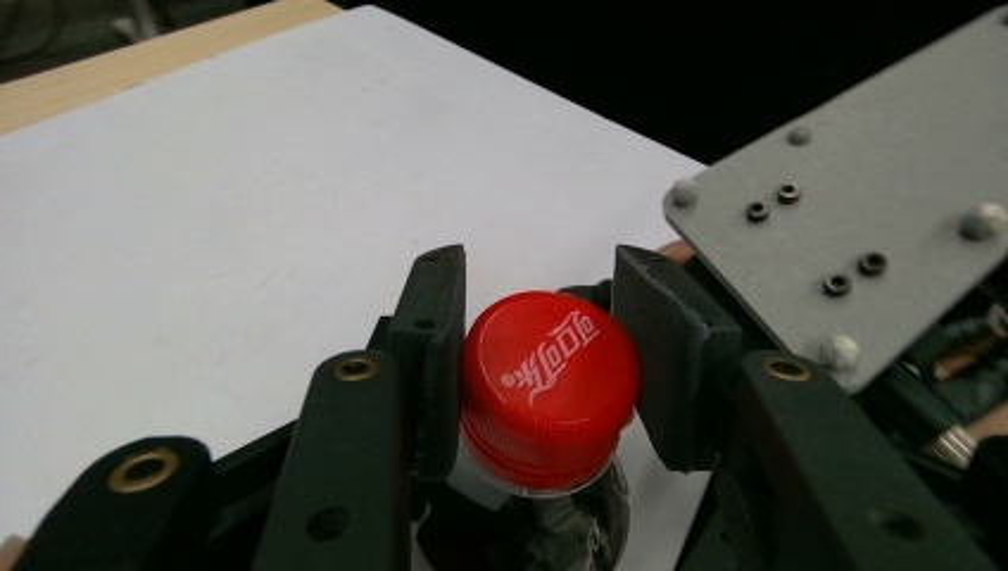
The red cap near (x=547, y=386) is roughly 2.9 cm across.
